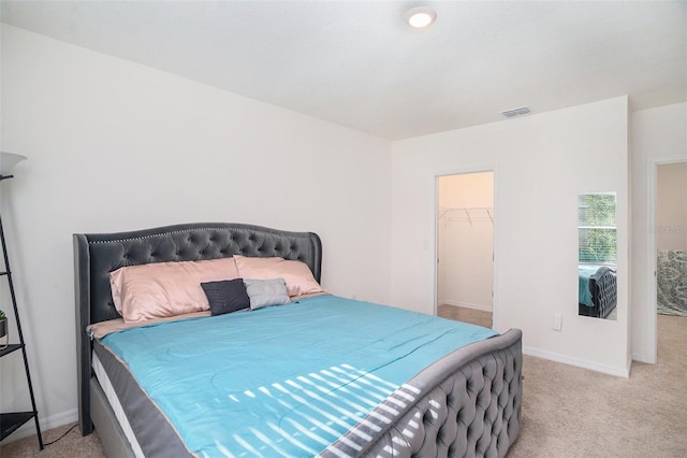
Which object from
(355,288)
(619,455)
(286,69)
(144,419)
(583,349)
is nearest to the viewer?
(144,419)

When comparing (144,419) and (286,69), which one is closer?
(144,419)

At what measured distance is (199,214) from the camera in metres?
2.88

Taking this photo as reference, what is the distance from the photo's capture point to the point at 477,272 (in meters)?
5.35

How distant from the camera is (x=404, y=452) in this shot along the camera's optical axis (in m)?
1.07

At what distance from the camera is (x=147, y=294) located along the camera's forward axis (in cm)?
220

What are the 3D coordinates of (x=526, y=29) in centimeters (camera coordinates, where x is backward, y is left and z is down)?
(-203, -109, -118)

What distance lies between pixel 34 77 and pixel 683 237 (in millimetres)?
7819

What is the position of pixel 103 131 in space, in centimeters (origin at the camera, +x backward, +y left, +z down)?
(-239, 169, -68)

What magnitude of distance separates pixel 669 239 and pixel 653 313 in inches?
115

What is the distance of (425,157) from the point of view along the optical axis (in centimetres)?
446

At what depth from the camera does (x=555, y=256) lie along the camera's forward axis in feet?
11.3

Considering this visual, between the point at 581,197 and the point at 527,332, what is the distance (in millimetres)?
1475

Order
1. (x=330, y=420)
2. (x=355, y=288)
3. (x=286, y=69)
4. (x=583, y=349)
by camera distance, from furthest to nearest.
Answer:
1. (x=355, y=288)
2. (x=583, y=349)
3. (x=286, y=69)
4. (x=330, y=420)

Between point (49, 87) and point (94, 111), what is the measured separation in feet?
0.84

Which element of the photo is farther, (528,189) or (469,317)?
(469,317)

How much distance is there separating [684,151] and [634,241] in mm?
912

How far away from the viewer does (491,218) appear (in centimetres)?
522

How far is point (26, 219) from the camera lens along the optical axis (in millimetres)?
2113

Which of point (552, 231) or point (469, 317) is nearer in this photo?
point (552, 231)

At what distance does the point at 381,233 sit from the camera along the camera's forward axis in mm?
4648

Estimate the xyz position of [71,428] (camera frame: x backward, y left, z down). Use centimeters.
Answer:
(-218, 174, 127)

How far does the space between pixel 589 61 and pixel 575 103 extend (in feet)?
3.12
